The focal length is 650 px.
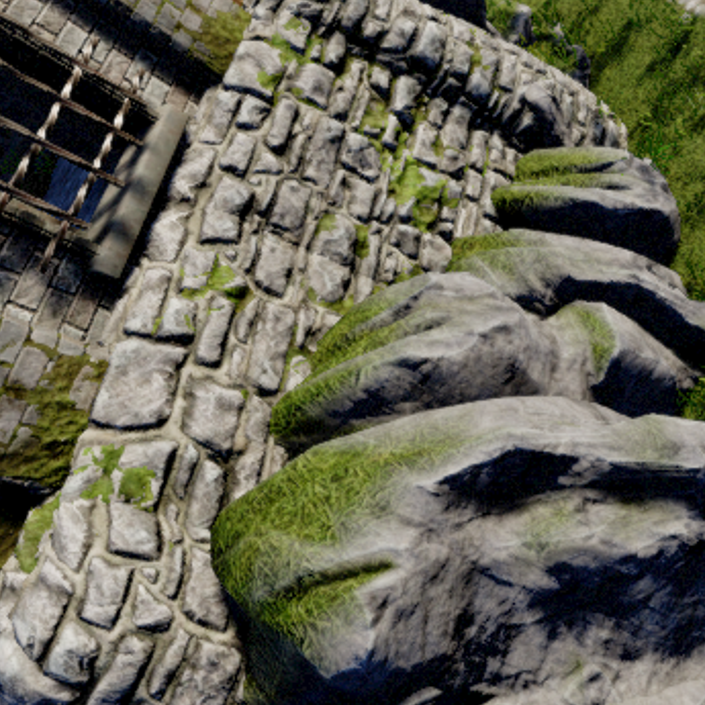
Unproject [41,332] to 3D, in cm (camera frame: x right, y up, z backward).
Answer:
(-209, 19, -495)

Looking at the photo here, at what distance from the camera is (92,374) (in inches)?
201

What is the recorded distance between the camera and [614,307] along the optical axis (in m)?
6.67

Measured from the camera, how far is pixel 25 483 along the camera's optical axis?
479 cm

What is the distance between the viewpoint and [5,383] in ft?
15.6

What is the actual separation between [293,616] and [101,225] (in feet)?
10.9

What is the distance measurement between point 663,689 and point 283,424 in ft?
11.3

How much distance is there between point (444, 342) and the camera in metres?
5.25

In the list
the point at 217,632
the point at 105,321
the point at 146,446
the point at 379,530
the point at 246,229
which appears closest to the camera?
the point at 379,530

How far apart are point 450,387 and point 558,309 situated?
74.8 inches

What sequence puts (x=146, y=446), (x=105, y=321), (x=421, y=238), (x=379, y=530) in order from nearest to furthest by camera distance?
(x=379, y=530) → (x=146, y=446) → (x=105, y=321) → (x=421, y=238)

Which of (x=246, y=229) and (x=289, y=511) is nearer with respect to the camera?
(x=289, y=511)

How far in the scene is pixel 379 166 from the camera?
6731 mm

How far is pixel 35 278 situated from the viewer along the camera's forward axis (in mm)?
5174

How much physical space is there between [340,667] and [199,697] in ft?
3.31

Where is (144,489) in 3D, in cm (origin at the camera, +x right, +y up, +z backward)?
(-135, -87, -487)

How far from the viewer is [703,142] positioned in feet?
25.2

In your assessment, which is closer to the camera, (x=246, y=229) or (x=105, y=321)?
(x=105, y=321)

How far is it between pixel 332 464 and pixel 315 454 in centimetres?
14

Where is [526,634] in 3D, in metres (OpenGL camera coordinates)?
(1.21, -1.87, -4.63)

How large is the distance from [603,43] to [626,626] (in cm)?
872

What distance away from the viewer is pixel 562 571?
178 inches

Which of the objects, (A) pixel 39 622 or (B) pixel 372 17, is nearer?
(A) pixel 39 622
